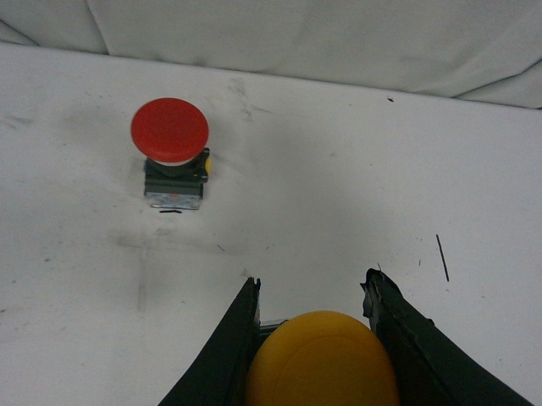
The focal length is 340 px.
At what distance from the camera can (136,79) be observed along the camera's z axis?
0.27m

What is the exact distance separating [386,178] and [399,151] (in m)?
0.03

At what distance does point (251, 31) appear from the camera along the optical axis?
0.24 m

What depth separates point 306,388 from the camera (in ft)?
0.23

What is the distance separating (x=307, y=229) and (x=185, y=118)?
0.12 m

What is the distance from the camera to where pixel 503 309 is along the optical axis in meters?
0.26

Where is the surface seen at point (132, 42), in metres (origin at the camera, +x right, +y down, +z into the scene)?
(-0.105, -0.125, 0.253)

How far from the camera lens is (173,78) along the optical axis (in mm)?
278

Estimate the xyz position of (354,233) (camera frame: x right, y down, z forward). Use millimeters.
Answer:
(63, 20, 258)

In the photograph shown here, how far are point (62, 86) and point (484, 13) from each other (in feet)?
1.02

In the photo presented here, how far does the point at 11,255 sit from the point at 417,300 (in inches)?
10.67

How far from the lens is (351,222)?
0.857 feet

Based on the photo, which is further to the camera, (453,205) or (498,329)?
(453,205)

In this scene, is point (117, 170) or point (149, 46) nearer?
point (117, 170)

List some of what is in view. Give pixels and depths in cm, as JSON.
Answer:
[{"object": "red-capped button", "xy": [171, 152], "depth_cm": 16.9}, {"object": "yellow button", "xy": [322, 359], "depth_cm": 7.3}]

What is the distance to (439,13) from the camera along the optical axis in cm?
23.1

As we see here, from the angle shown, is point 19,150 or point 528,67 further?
point 528,67

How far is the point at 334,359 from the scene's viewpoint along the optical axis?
7.4 centimetres
